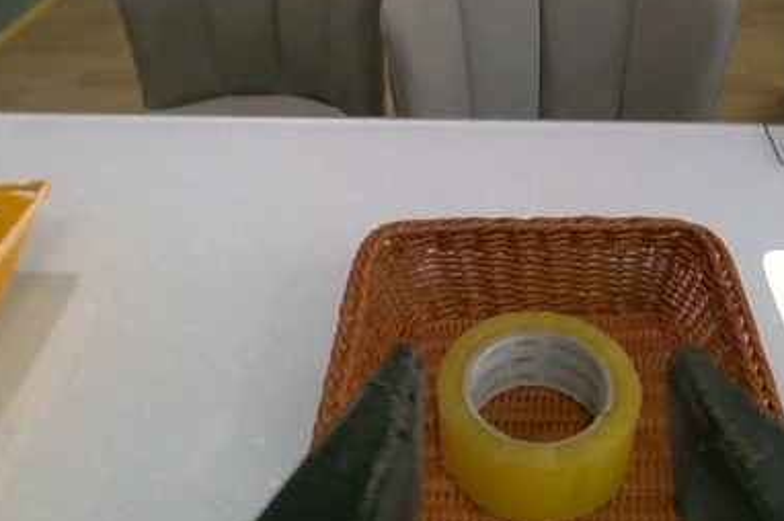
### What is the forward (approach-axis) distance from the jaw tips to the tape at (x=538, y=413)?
Approximately 11.0 inches.

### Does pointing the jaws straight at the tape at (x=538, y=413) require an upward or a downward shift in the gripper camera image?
Go down.

